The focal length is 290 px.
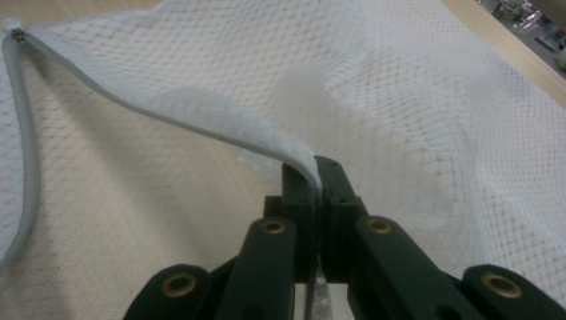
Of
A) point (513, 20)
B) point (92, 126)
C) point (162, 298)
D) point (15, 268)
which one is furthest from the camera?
point (513, 20)

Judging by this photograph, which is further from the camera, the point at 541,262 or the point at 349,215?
the point at 541,262

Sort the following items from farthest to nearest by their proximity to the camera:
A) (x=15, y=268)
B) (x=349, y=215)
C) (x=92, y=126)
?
(x=92, y=126)
(x=15, y=268)
(x=349, y=215)

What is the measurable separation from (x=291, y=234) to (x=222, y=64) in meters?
0.165

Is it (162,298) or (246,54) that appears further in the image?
(246,54)

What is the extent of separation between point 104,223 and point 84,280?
0.027m

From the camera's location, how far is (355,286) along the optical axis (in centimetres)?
7.3

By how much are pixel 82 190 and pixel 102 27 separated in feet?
0.358

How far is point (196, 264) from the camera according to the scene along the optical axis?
149 millimetres

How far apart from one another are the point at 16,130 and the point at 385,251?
18.6cm

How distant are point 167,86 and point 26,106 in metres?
0.074

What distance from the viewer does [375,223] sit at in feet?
0.239

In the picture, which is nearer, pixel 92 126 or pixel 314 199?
pixel 314 199

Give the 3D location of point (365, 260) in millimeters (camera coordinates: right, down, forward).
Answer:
(19, 23, 65)

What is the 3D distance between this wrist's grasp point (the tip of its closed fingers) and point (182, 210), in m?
0.081

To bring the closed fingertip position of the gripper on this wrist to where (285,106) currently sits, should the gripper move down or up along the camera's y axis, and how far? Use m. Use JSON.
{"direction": "up", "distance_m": 0.043}

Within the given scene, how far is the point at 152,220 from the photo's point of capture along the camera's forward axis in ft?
0.499

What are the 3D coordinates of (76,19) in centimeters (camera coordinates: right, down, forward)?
(-13.5, -9.2, 18.9)

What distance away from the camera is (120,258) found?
14.1 cm

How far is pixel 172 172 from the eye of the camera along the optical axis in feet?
0.541

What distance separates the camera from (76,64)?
16.6cm

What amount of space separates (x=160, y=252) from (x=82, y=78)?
0.360 feet

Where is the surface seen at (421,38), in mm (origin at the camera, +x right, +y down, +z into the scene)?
(133, -117, 276)

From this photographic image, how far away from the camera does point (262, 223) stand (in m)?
0.073

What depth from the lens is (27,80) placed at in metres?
0.164

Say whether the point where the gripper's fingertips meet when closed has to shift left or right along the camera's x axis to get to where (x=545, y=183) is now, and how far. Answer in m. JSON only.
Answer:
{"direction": "right", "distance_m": 0.208}

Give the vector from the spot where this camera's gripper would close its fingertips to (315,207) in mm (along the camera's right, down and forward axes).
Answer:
(1, 7, -27)
